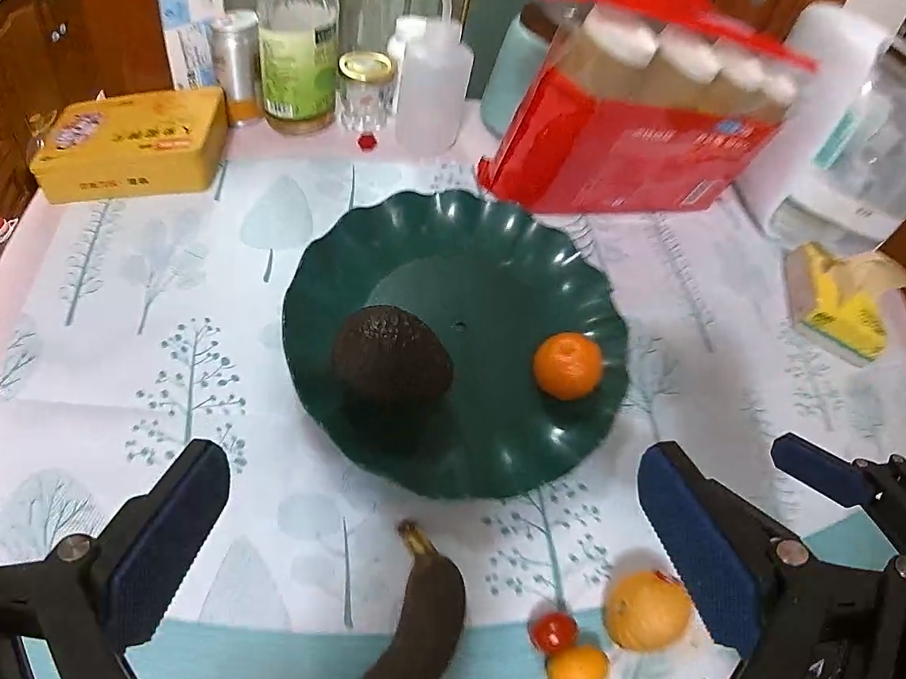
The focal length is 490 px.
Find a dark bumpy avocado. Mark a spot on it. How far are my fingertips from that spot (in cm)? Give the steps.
Where the fingertips would meet: at (427, 434), depth: about 13.1 cm
Dark bumpy avocado: at (389, 355), depth: about 26.5 cm
Forward = object depth - fingertip depth = 26.5 - 13.1 = 13.4 cm
Right of the fingertips: about -2.1 cm
Down from the fingertips: about -0.9 cm
Straight-line distance = sqrt(forward^2 + right^2 + down^2) = sqrt(13.4^2 + (-2.1)^2 + (-0.9)^2) = 13.6 cm
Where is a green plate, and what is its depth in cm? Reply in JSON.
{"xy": [494, 279], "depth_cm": 36.6}
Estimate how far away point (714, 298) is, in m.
0.404
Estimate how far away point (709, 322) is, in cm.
38.7
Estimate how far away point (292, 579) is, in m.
0.237
